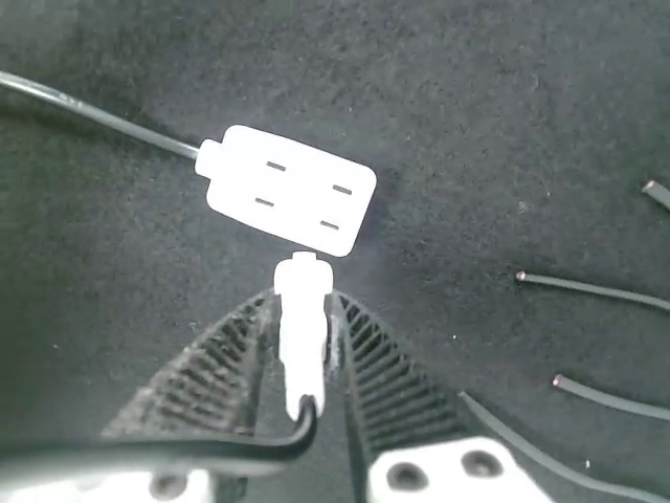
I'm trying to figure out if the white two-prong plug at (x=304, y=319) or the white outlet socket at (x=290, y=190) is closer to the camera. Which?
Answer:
The white two-prong plug
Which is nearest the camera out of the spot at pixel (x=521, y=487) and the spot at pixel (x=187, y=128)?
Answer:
The spot at pixel (x=521, y=487)
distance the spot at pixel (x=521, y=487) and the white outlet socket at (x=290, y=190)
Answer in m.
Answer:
Approximately 0.104 metres
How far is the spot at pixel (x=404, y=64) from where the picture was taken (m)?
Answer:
Approximately 0.154 metres
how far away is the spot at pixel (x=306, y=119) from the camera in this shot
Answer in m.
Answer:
Approximately 0.158 metres
